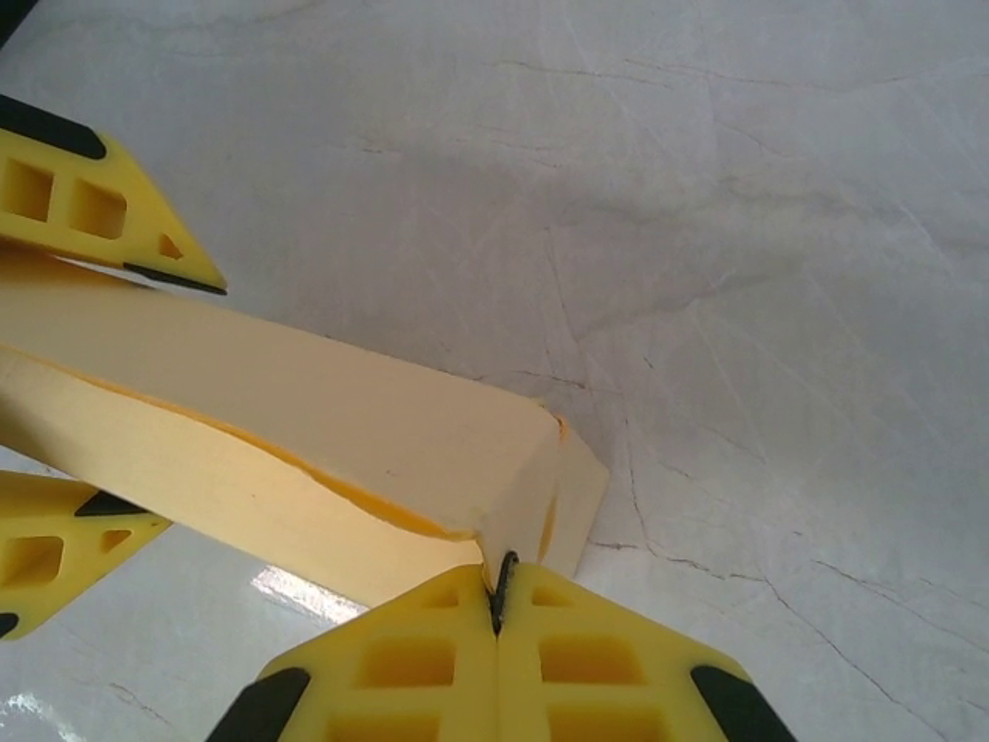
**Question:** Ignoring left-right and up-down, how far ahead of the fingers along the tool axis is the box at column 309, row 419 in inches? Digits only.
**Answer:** 0.7

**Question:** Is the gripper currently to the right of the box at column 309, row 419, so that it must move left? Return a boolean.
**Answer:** True

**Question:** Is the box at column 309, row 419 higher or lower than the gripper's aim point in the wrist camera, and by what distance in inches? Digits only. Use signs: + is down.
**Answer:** -0.9

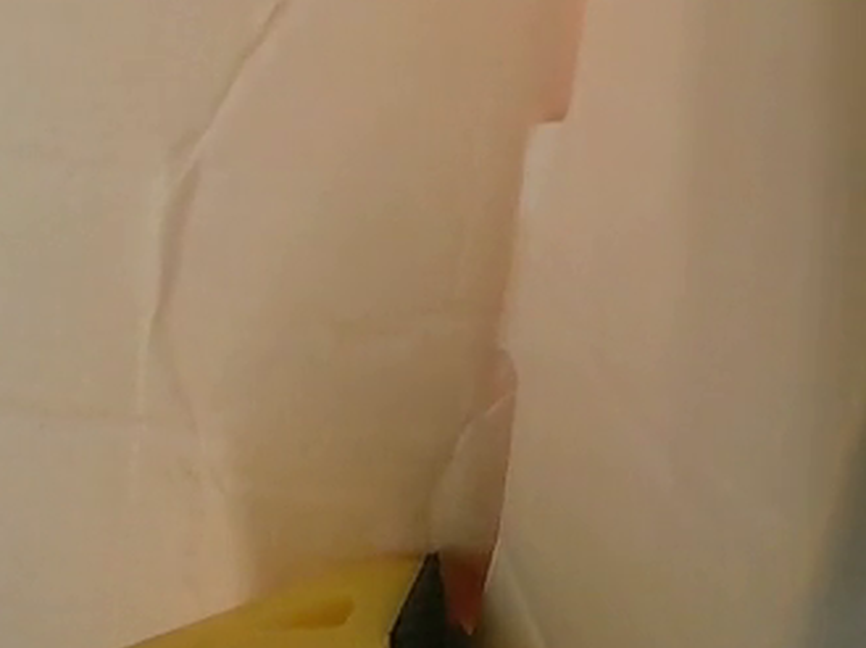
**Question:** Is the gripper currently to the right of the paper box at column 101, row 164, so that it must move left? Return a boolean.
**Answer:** True

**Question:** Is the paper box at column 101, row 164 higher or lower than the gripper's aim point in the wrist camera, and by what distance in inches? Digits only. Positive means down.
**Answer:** -1.6

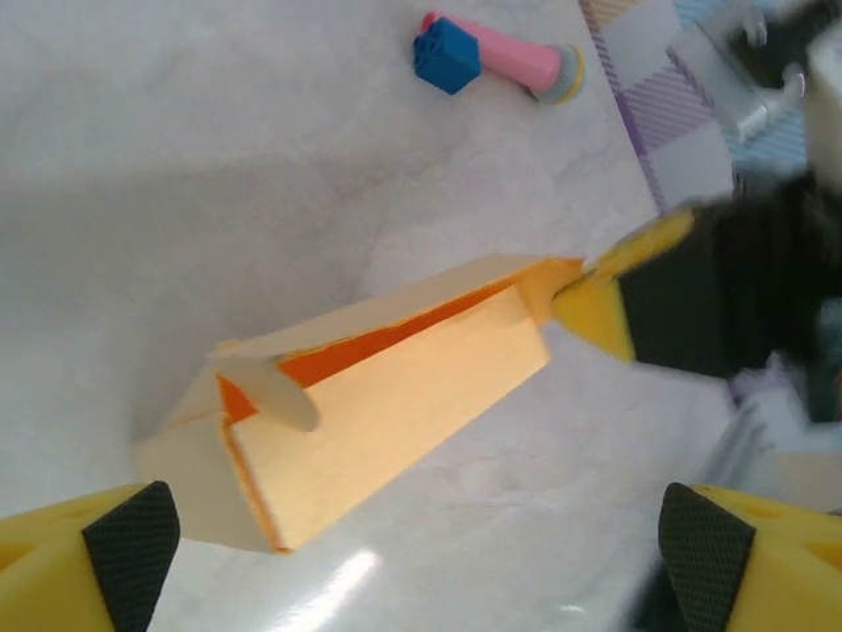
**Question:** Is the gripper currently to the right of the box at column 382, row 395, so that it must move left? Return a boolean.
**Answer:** True

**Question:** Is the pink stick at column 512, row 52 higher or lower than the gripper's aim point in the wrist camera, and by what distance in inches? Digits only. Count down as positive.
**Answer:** -3.3

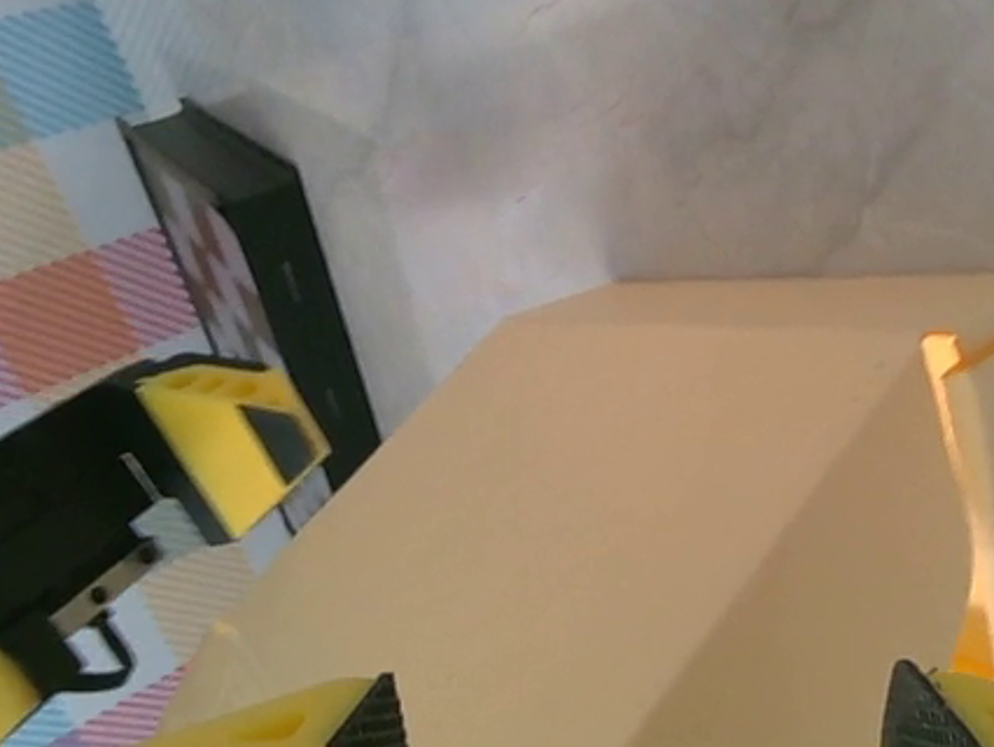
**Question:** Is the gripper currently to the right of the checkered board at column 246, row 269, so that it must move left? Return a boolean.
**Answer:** True

